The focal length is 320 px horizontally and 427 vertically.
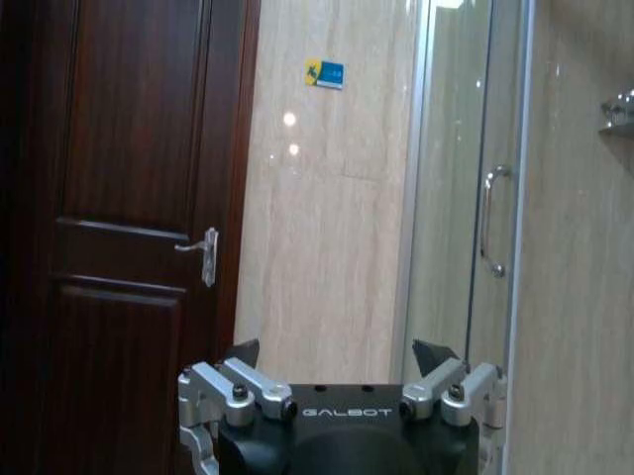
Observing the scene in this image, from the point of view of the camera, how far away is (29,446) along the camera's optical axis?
3.477 feet

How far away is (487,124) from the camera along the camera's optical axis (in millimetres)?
675

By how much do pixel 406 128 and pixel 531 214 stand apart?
18.92 inches

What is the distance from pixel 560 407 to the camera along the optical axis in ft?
3.707

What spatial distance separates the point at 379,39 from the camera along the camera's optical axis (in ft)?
3.570

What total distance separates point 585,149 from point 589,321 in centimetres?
46.8

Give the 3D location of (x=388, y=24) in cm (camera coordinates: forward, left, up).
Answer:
(109.2, -23.6, 56.6)

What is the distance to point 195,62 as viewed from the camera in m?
1.121

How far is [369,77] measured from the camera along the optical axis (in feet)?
3.553

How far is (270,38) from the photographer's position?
1052mm

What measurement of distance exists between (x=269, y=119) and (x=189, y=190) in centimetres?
34.3

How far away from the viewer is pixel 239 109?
3.344ft

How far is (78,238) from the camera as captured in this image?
1.080m

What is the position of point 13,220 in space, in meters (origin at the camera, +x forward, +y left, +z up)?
(1.053, 1.021, 0.058)

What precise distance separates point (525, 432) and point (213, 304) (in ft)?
3.757

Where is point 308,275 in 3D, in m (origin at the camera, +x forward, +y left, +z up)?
(1.050, 0.038, -0.079)

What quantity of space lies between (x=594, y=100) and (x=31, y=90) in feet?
6.507

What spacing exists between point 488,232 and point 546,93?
78.1cm
